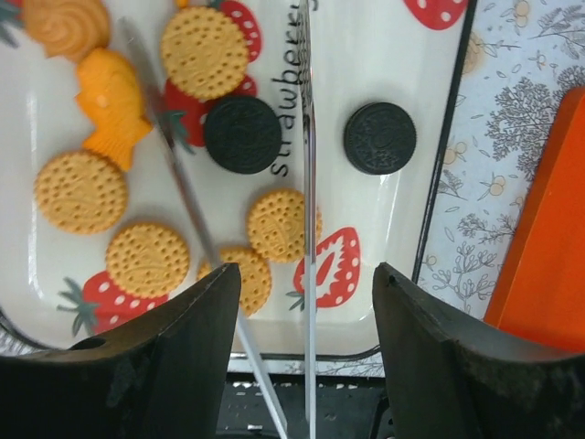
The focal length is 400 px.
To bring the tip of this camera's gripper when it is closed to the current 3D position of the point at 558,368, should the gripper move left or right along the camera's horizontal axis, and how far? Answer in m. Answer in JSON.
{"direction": "right", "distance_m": 0.024}

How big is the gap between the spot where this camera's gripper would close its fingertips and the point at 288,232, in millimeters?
105

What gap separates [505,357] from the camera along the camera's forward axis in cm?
6.1

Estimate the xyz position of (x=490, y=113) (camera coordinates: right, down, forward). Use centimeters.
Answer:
(13.8, -7.3, 26.9)

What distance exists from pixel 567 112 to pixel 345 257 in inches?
7.31

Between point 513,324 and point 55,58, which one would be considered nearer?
point 55,58

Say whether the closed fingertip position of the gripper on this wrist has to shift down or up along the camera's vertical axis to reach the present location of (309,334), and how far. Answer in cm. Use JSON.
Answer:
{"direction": "down", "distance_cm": 6.2}

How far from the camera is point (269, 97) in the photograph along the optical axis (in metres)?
0.241

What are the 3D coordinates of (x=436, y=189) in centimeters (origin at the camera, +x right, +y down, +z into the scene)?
(9.8, -2.0, 26.6)

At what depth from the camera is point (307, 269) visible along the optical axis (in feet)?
0.863

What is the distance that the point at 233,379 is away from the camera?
28.5 cm

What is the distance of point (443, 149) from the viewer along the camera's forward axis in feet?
0.857

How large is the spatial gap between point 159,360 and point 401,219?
0.225 metres

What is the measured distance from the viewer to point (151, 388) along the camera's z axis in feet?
0.228

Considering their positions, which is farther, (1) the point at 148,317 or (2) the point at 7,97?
(2) the point at 7,97

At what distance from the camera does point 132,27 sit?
0.221 meters

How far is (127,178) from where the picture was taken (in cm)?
23.8

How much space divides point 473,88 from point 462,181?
6.4 centimetres

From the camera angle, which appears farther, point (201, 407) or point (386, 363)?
point (386, 363)

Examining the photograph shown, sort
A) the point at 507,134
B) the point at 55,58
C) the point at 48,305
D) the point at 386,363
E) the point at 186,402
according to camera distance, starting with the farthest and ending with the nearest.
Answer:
the point at 507,134 → the point at 48,305 → the point at 55,58 → the point at 386,363 → the point at 186,402

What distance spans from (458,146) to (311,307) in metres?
0.152

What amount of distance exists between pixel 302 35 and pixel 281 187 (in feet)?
0.301

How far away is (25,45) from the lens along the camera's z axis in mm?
214

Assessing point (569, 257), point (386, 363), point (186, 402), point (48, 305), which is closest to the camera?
point (186, 402)

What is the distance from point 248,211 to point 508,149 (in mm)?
190

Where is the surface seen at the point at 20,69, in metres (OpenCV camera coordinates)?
(-0.145, -0.080, 0.216)

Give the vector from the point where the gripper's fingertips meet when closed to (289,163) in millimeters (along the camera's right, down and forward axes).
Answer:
(-7, -56, 103)
